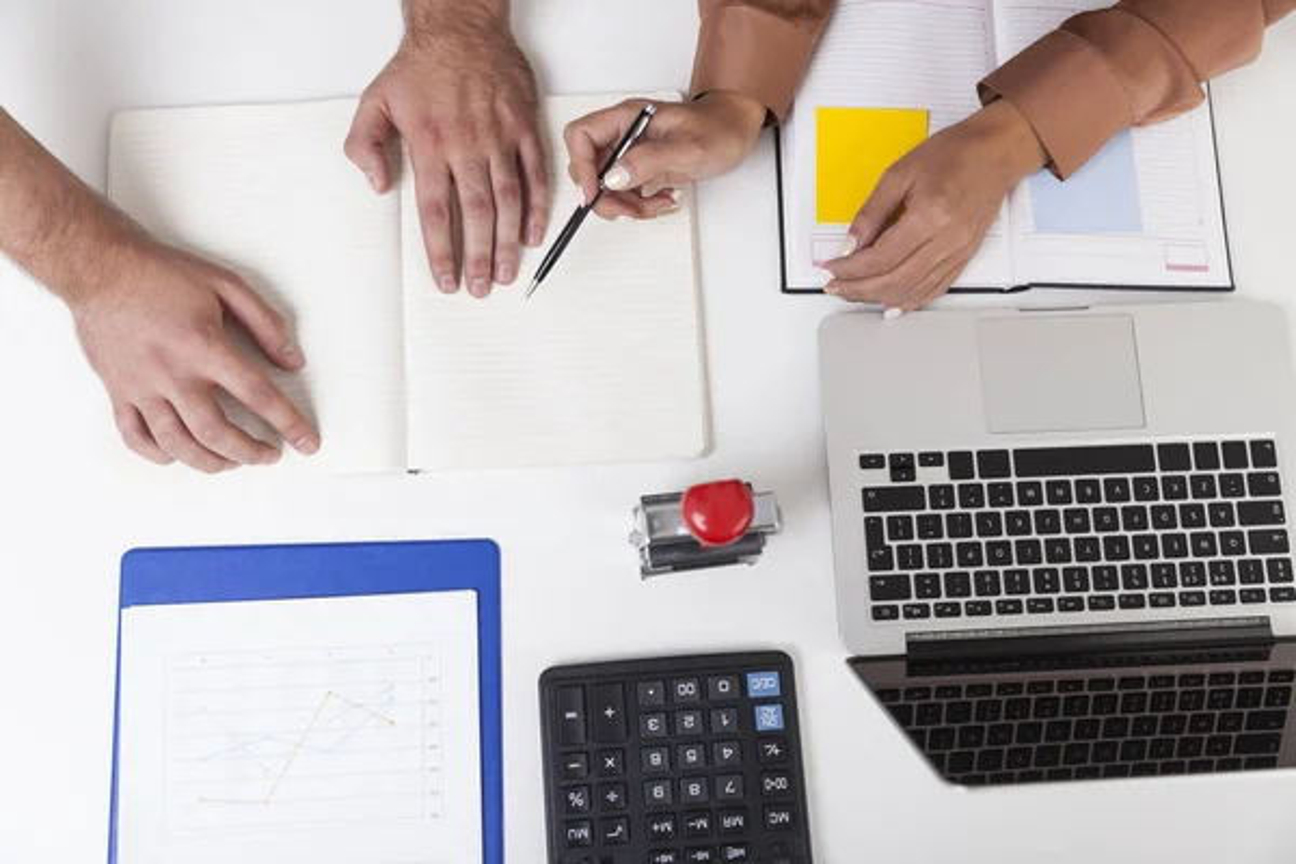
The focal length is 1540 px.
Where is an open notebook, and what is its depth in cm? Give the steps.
Position in the image: (411, 329)
Edges: (113, 160), (705, 420)
Size in the image = √((705 - 113)² + (420 - 160)²) = 647 px
True size ≈ 40.2 cm
Distance from the camera = focal length · true size / size in the image = 1540 · 40.2 / 647 = 95.7 cm
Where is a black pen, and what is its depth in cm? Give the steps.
Position in the image: (590, 206)
Edges: (528, 299), (651, 106)
Size in the image = √((651 - 528)² + (299 - 106)²) = 229 px
True size ≈ 14.1 cm
Distance from the camera = focal length · true size / size in the image = 1540 · 14.1 / 229 = 94.8 cm
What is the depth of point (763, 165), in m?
1.001
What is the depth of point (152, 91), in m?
0.995
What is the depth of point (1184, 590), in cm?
93.4
